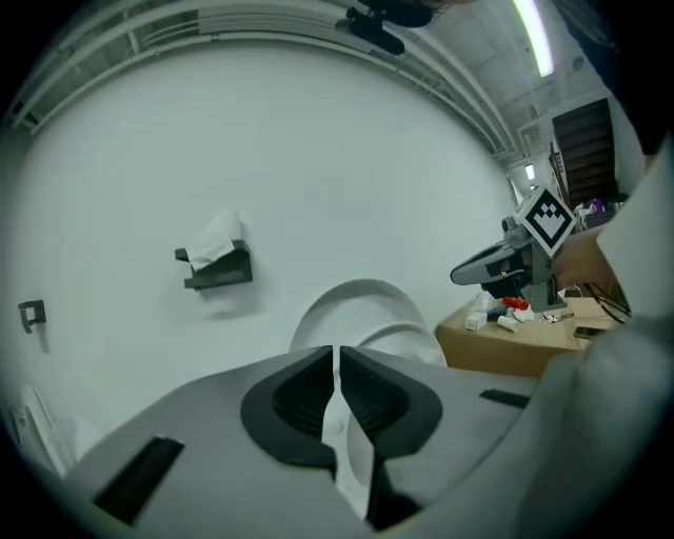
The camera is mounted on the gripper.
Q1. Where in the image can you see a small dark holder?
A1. (216, 266)

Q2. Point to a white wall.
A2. (317, 159)

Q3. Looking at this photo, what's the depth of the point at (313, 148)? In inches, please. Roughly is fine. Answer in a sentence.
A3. The camera is 20 inches from the point at (313, 148).

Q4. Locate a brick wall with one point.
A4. I don't see any brick wall in this image.

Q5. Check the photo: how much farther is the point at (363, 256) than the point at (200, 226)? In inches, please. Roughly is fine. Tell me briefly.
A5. Roughly 7 inches farther from the camera.

